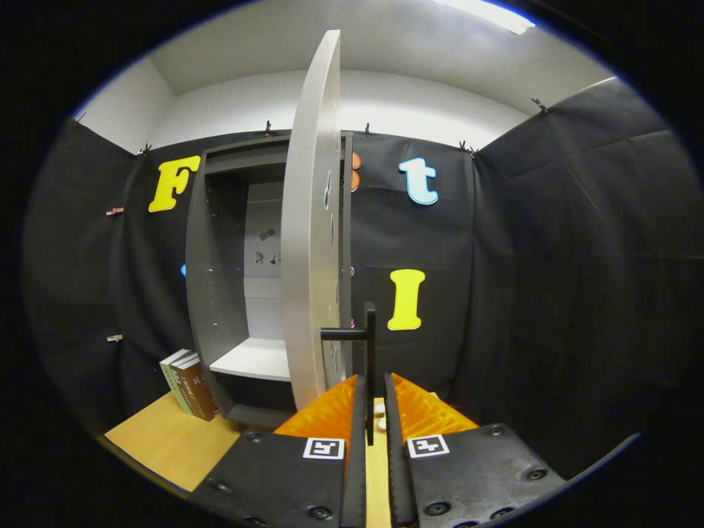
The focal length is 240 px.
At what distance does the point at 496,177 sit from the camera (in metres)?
0.841

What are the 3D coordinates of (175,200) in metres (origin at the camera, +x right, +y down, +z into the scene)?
(-0.724, -0.302, 0.754)

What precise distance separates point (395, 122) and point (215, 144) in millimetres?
831

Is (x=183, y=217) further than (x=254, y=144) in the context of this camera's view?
Yes

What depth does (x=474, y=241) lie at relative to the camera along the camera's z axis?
38.43 inches

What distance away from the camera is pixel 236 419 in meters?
0.471

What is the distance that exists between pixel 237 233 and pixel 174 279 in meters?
0.381

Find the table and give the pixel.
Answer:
(167,440)

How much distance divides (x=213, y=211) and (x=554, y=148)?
1.037m

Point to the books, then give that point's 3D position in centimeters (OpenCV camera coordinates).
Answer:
(189, 383), at (-51.1, 40.7, 52.0)

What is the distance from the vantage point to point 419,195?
95.2 cm

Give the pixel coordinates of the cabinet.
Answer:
(218, 293)

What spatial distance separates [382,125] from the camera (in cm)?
95.9

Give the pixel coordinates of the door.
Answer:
(310,220)

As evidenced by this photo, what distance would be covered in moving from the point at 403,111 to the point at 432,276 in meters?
0.950

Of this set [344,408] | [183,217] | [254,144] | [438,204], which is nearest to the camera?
[344,408]

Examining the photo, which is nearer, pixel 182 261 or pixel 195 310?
pixel 195 310

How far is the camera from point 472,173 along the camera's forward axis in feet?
3.231

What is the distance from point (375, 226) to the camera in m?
0.937

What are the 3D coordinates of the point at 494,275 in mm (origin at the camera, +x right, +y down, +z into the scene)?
(598, 50, 886)

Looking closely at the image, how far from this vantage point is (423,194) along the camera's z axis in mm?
954
